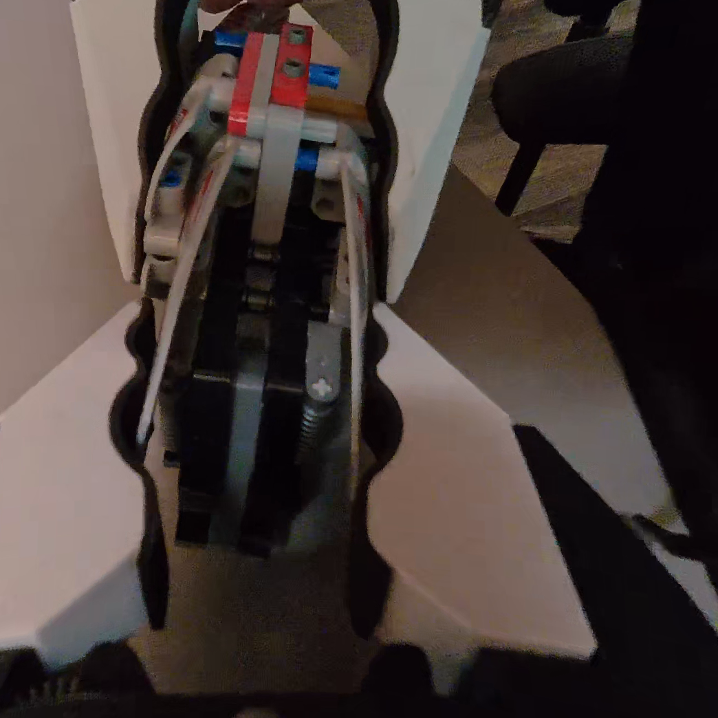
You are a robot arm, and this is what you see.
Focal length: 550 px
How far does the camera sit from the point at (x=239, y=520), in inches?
5.0
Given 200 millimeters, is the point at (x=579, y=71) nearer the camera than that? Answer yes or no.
no
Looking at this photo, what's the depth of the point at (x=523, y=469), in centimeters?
9.1
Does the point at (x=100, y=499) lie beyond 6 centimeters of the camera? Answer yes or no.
yes
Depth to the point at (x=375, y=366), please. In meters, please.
0.110
